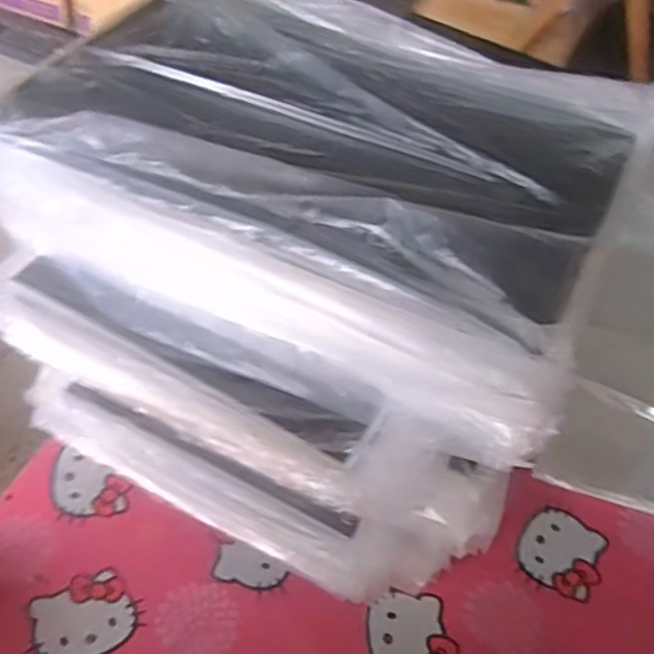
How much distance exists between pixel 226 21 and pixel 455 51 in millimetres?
173

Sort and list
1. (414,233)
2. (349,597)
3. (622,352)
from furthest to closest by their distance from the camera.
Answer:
(622,352)
(349,597)
(414,233)

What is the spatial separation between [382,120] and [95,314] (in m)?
0.228

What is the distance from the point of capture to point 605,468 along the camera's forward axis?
0.728 metres

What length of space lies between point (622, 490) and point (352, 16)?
497 millimetres

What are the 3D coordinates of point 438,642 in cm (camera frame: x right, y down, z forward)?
(9.2, 26.7, 60.9)

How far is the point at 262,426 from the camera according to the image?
1.366 ft

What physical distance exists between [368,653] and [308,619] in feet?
0.183

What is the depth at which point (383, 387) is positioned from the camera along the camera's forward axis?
1.415ft

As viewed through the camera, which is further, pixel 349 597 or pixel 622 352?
pixel 622 352

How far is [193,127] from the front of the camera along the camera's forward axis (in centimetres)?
48.3

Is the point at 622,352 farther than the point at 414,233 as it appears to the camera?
Yes

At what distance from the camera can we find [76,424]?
567 mm

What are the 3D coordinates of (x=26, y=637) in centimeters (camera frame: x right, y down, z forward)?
(-24.6, 25.4, 56.4)

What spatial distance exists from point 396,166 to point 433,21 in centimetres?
173.4

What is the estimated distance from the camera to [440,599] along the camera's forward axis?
2.076ft

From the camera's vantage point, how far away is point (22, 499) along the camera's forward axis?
642 mm

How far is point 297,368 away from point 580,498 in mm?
403

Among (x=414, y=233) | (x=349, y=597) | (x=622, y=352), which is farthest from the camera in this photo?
(x=622, y=352)

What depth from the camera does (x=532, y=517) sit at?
2.299 ft

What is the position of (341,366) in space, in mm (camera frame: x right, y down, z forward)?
(8, 25, 437)

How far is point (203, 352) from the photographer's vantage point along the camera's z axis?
44.4 cm
